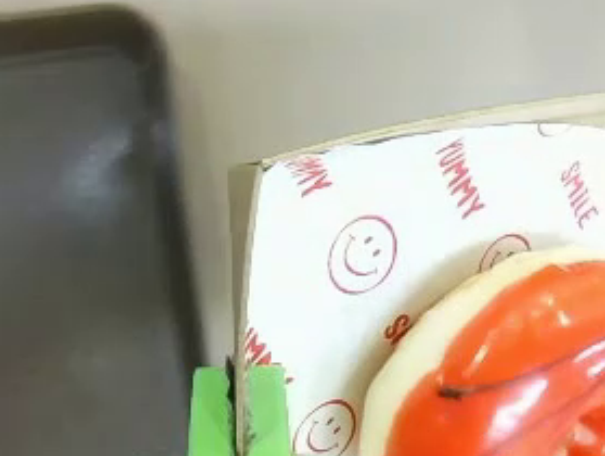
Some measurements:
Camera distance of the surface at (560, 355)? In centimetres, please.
16 cm.
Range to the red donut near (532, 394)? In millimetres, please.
156 mm.
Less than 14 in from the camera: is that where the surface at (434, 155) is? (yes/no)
Yes.
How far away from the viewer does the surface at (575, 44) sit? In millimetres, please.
473 mm.
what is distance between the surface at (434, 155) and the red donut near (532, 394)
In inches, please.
2 in.
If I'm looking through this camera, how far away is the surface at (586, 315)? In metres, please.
0.16 m.
